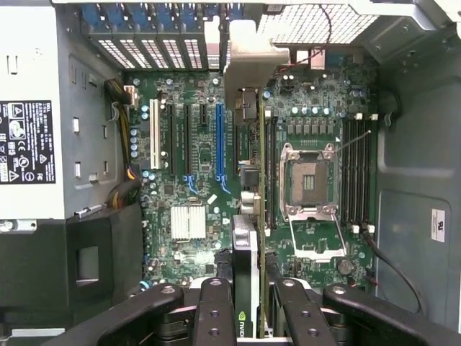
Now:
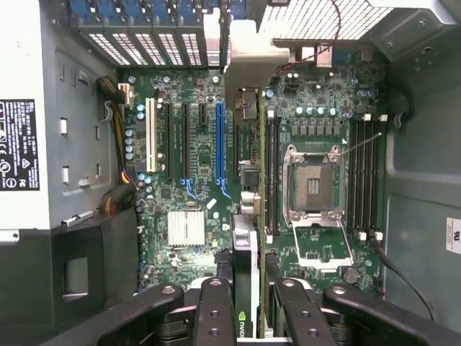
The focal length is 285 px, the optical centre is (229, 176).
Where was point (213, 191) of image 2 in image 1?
[213, 187]
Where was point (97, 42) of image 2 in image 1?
[105, 48]
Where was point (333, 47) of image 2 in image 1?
[325, 50]
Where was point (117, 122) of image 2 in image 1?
[122, 122]
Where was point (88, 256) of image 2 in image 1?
[98, 246]
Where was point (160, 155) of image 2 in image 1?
[163, 153]
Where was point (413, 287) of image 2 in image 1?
[402, 275]
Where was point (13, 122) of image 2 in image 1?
[31, 121]
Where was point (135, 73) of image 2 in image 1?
[139, 75]
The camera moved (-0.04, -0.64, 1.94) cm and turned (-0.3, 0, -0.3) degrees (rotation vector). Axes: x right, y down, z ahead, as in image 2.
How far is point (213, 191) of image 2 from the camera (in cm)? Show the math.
In image 1: (213, 187)
Lens distortion: small
Corrected for the turn = (213, 187) rotated by (0.3, 0, 0.3) degrees = (213, 185)
Disparity in y = 185 - 191 = -6 px, too small to triangulate
Estimated depth: about 35.2 cm
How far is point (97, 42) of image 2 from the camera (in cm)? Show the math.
In image 1: (105, 48)
Lens distortion: small
Corrected for the turn = (105, 48) rotated by (0.3, 0, 0.3) degrees = (105, 46)
Disparity in x = 105 - 97 = 8 px, too small to triangulate
Estimated depth: about 26.1 cm
